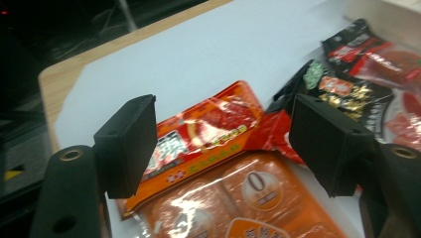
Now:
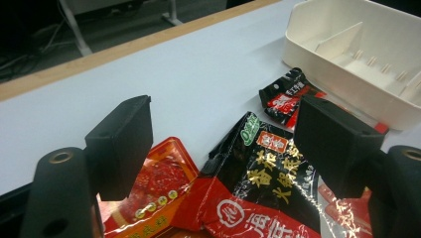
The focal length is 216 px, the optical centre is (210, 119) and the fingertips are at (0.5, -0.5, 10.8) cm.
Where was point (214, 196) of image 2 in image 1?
[282, 127]
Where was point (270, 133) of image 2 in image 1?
[334, 78]
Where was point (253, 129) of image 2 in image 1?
[316, 74]
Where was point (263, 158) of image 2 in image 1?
[326, 100]
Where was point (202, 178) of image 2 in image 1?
[268, 115]
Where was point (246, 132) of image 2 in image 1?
[309, 76]
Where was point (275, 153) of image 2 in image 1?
[338, 96]
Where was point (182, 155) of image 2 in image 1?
[249, 96]
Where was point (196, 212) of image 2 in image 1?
[266, 138]
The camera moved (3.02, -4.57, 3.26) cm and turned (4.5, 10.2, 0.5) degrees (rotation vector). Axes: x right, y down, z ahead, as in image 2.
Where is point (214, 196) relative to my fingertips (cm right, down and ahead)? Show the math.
In image 1: (282, 127)
Lens distortion: small
With the camera's turn undone = (282, 127) rotated by (-4.5, -10.2, -0.5) degrees = (242, 143)
Shift in y = 143 - 196 = -53 px
Pixels from centre = 143 - 119 = 24 px
Depth = (focal length * move down - pixels from centre * move ahead) / shift = (216 * (-4.57) - 24 * 3.26) / (-53) = (-987.12 - 78.24) / (-53) = -1065.36 / (-53) = 20.1 cm
Right of the camera = (x - centre x) * depth / focal length = (214 - 210) * 20.1 / 216 = 0.4 cm
Down from the camera = (y - centre y) * depth / focal length = (196 - 119) * 20.1 / 216 = 7.2 cm
From the fingertips = (right, down, depth) - fingertips = (0.4, 7.2, 20.1) - (0.5, -0.5, 10.8) = (-0.1, 7.7, 9.3) cm
Would the fingertips close on that exact spot? no
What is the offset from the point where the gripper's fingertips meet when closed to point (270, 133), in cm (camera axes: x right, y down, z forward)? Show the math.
In image 1: (334, 78)
Lens distortion: small
With the camera's turn undone = (334, 78) rotated by (-4.5, -10.2, -0.5) degrees = (286, 97)
Shift in y = 97 - 133 = -36 px
Pixels from centre = 97 - 119 = -22 px
Depth = (focal length * move down - pixels from centre * move ahead) / shift = (216 * (-4.57) - (-22) * 3.26) / (-36) = (-987.12 - (-71.72)) / (-36) = -915.4 / (-36) = 25.4 cm
Right of the camera = (x - centre x) * depth / focal length = (270 - 210) * 25.4 / 216 = 7.1 cm
Down from the camera = (y - centre y) * depth / focal length = (133 - 119) * 25.4 / 216 = 1.6 cm
From the fingertips = (right, down, depth) - fingertips = (7.1, 1.6, 25.4) - (0.5, -0.5, 10.8) = (6.6, 2.1, 14.6) cm
Would the fingertips close on that exact spot? no
